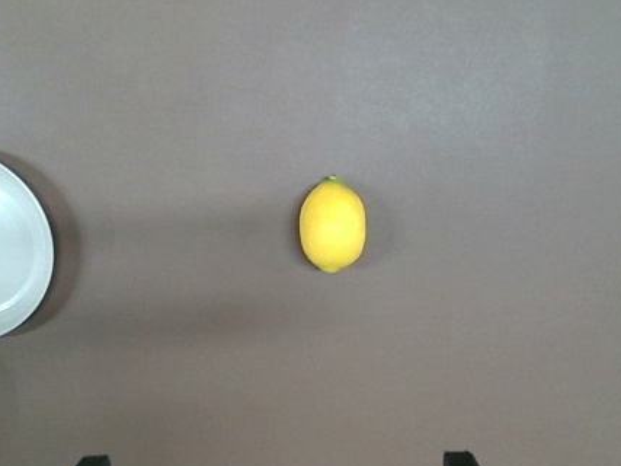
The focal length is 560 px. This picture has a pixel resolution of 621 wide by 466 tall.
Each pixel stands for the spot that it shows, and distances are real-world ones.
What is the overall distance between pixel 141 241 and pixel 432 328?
31.7cm

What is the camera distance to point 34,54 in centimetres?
55.6

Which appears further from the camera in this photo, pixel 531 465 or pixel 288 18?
pixel 531 465

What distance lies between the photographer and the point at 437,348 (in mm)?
596

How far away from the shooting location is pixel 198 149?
0.568 meters

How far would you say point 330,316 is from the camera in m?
0.592

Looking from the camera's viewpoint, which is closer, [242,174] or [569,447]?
[242,174]

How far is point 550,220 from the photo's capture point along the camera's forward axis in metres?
0.576

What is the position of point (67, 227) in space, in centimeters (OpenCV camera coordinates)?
(-24.9, -0.5, 57.9)

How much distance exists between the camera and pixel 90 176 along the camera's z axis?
572mm

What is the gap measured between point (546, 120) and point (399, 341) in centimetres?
27.0

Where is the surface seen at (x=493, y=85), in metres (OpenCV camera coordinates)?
(0.181, -0.145, 0.557)

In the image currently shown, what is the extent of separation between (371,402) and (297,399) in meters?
0.081

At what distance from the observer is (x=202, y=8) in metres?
0.549

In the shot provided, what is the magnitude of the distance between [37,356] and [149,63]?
33.0 cm

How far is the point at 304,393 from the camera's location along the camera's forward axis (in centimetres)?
60.4

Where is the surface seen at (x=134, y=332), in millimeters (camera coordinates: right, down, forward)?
(-187, 106, 595)

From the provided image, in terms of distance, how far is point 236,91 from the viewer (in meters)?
0.560

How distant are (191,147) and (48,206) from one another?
0.159 m

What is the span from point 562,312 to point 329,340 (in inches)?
9.79

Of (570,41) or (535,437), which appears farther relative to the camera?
(535,437)
